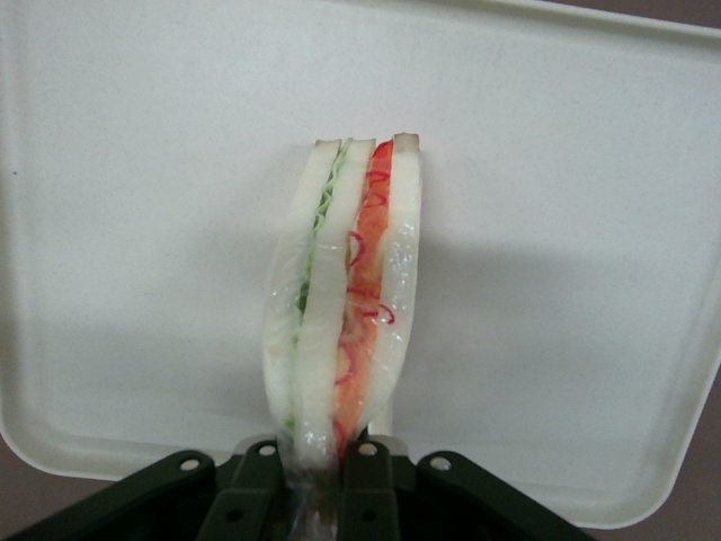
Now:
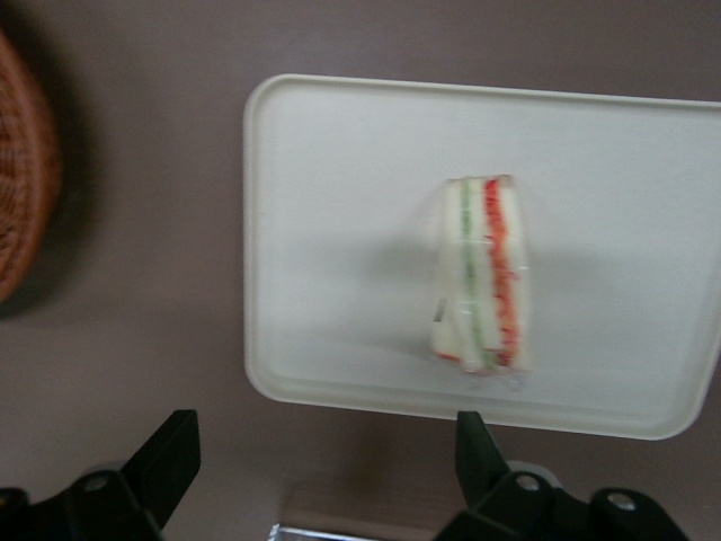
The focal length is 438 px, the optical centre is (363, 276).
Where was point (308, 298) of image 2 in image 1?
[99, 314]
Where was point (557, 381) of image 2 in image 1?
[479, 445]
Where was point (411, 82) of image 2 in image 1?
out of view
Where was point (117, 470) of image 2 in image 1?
on the gripper
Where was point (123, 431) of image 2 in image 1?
out of view
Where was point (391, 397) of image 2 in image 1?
hidden
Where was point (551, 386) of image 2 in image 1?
[471, 451]
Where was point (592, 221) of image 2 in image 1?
[535, 210]
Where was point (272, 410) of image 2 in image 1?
[53, 485]
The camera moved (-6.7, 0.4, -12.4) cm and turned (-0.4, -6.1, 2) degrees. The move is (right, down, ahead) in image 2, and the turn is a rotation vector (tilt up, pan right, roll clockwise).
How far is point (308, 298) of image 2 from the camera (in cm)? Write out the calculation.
Match in image 1: (99, 314)
Lens distortion: small
Without the rotation = (99, 314) rotated by (0.4, 6.1, -2) degrees = (160, 317)
Shift in x = 160 - 308 = -148 px
Pixels from centre = 160 - 363 = -203 px
Depth = (focal length * move right - pixels from centre * move ahead) / shift = (438 * (-6.7) - (-203) * (-12.4)) / (-148) = (-2934.6 - 2517.2) / (-148) = -5451.8 / (-148) = 36.8 cm
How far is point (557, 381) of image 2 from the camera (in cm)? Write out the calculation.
Match in image 1: (479, 445)
Lens distortion: small
Without the rotation = (479, 445) rotated by (0.4, 6.1, -2) degrees = (536, 442)
Shift in y = 442 - 381 = 61 px
Pixels from centre = 442 - 276 = 166 px
Depth = (focal length * move down - pixels from centre * move ahead) / shift = (438 * 0.4 - 166 * (-12.4)) / 61 = (175.2 - (-2058.4)) / 61 = 2233.6 / 61 = 36.6 cm
